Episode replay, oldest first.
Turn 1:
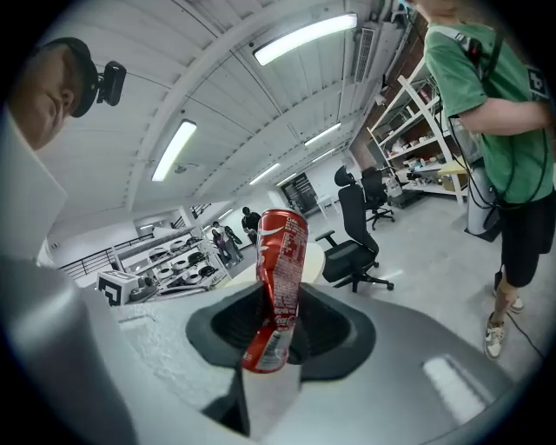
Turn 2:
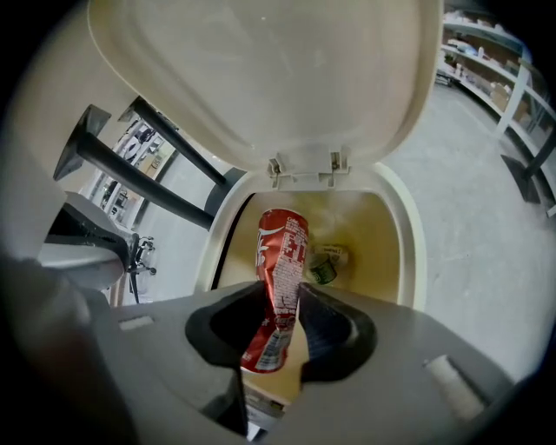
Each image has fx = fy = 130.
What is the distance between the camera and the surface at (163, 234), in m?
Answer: Roughly 1.00 m.
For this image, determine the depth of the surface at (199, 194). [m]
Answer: Roughly 0.99 m.
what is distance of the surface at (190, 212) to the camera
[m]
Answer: Roughly 0.47 m.
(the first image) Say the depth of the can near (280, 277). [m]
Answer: Roughly 0.10 m.
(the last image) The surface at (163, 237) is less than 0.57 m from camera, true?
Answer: No.
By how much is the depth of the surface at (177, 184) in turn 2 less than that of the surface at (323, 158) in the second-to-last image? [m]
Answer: 3.38 m.
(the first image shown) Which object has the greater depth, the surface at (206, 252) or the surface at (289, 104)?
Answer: The surface at (206, 252).
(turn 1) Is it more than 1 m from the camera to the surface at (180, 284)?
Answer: Yes.
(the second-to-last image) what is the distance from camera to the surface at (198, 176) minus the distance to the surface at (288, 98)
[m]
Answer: Roughly 0.87 m.
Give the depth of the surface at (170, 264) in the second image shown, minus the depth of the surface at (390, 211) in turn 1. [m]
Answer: -1.27 m.
